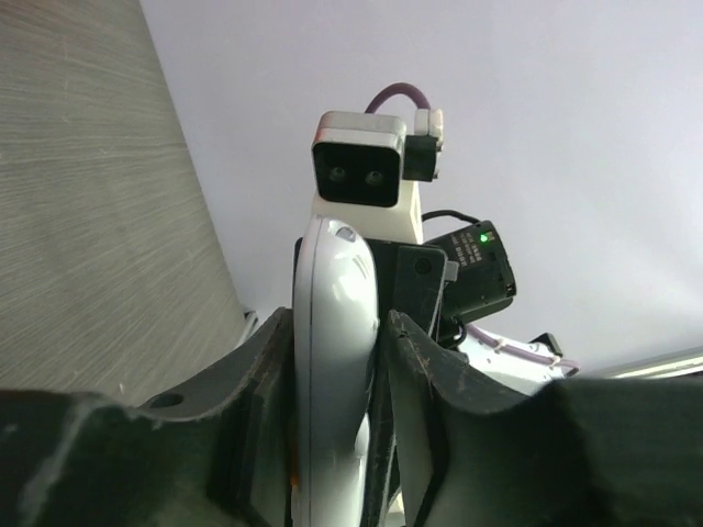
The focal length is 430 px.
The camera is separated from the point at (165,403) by 70 millimeters.
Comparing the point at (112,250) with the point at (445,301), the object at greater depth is the point at (112,250).
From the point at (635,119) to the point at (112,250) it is 777 millimeters.
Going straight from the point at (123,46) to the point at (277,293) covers 413 millimeters.
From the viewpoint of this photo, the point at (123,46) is 507 millimeters away.
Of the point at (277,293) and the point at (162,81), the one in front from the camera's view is the point at (162,81).
